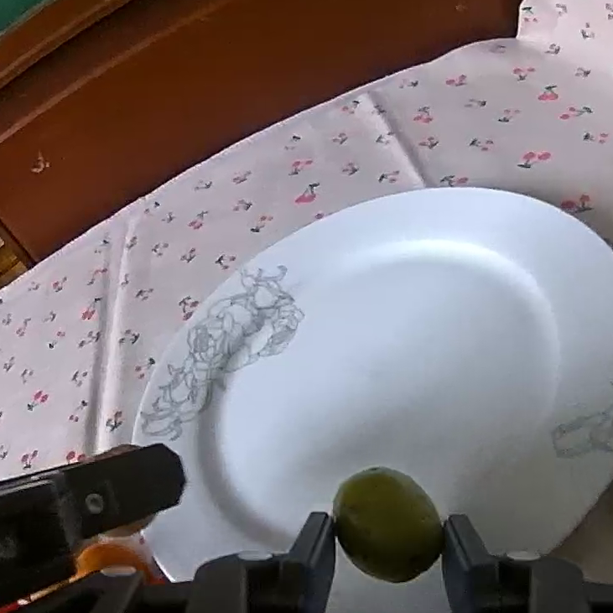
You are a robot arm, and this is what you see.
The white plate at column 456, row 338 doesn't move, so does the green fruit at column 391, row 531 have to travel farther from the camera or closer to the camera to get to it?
Farther.
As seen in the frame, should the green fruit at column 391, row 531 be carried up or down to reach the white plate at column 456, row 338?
Up.
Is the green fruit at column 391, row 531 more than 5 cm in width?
Nope.
